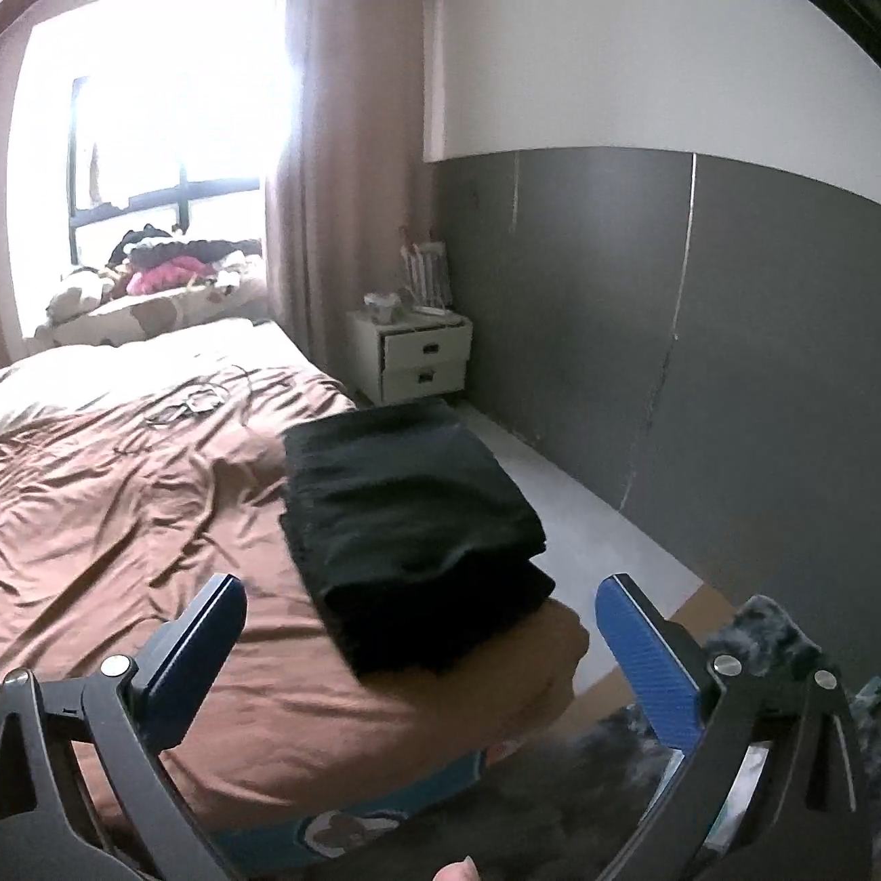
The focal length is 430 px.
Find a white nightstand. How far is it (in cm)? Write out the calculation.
Pixel: (416, 356)
Opposite edges: (349, 357), (467, 358)
Size in pixels = sqrt((467 - 349)**2 + (358 - 357)**2) = 118 px
Real size ~ 53.8 cm
Depth = focal length * real size / size in pixels = 430 * 53.8 / 118 = 196.1 cm
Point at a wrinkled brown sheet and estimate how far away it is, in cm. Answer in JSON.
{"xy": [107, 515], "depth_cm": 48.7}
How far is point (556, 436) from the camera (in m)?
1.68
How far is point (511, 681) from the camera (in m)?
0.34
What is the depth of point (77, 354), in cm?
102.0
